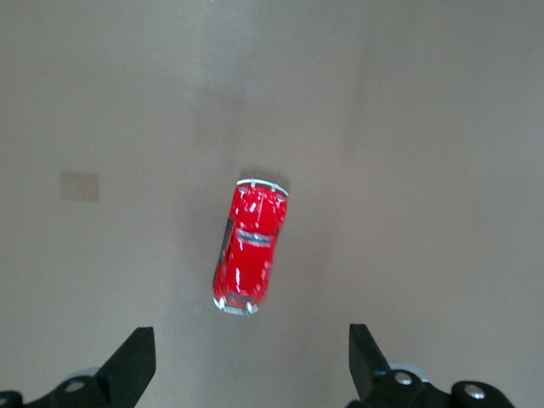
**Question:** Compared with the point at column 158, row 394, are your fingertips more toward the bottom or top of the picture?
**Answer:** Top

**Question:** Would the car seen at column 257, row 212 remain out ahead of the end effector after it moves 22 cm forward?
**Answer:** No

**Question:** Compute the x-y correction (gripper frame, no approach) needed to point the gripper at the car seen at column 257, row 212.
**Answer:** Left by 0.3 cm / up by 5.0 cm

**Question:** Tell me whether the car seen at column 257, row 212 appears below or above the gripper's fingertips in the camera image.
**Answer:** Above

